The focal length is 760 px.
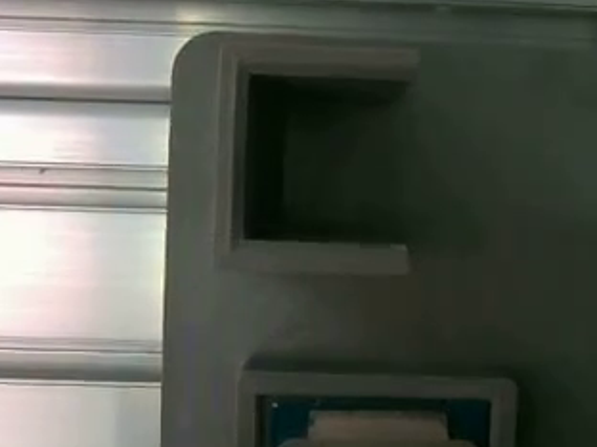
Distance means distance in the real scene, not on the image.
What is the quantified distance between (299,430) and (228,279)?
35mm

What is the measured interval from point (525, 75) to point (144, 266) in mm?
95

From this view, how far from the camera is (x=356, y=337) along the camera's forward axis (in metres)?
0.17

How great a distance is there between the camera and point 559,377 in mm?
167

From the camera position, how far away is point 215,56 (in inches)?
6.44

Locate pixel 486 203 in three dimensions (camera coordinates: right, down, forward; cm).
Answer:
(4.1, -0.4, 16.5)

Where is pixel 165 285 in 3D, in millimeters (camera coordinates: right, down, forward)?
(-29, 14, 167)

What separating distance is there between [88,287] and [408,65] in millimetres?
91

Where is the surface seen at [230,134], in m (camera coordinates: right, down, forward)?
(-0.011, -0.015, 0.127)

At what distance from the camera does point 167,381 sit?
0.17m

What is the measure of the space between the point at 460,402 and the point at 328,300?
0.115 ft

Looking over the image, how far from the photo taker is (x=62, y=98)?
17.2cm

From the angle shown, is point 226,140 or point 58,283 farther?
point 58,283

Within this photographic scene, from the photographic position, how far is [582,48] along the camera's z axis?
16.2cm

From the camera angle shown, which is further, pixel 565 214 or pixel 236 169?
pixel 565 214

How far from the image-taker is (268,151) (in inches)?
6.13

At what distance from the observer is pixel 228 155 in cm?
12.8

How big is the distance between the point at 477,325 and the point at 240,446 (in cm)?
5.7

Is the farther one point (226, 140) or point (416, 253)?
point (416, 253)

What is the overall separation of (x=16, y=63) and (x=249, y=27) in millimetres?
53

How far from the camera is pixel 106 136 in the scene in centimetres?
17.2
